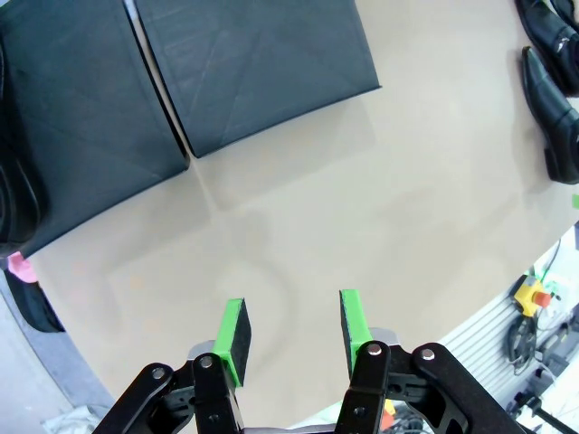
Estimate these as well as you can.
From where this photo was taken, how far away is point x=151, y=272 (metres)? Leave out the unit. 0.362
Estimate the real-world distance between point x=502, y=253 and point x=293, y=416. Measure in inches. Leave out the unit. 17.3
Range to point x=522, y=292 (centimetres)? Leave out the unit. 65.5
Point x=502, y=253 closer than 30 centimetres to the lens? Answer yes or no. no
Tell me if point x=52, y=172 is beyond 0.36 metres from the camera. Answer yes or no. no
